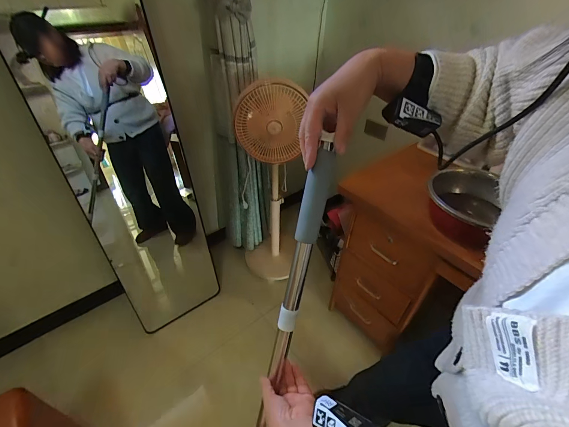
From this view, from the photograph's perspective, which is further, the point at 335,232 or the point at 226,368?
the point at 335,232

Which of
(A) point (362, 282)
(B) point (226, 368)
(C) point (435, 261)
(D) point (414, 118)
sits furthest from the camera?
(B) point (226, 368)

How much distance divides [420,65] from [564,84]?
0.575 feet

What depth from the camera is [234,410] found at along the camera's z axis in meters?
1.151

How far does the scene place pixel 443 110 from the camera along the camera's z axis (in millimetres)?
368

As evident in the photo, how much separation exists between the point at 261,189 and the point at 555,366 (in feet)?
4.263

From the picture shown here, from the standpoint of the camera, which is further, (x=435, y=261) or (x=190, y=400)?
(x=190, y=400)

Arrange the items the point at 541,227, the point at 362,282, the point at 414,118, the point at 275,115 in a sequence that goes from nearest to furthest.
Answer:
the point at 541,227 → the point at 414,118 → the point at 275,115 → the point at 362,282

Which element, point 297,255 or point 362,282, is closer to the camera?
point 297,255

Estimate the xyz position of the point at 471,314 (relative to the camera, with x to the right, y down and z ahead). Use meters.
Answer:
(0.143, 0.077, 0.224)

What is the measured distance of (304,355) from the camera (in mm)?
1328

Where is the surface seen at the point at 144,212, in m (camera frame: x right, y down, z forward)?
(-1.068, -0.010, 2.247)

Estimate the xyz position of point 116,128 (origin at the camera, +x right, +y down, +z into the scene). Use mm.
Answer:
(-941, -478, 1647)

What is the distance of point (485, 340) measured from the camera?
211 mm

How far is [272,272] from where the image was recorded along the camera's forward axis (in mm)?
1528

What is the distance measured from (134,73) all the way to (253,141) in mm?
890

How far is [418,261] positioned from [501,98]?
0.624m

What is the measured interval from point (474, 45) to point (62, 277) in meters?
1.887

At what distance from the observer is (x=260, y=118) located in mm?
990

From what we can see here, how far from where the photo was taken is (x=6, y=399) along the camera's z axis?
0.676 metres

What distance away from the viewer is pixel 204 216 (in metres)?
1.557

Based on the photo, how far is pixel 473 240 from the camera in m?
0.720

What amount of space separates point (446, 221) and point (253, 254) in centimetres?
107.5
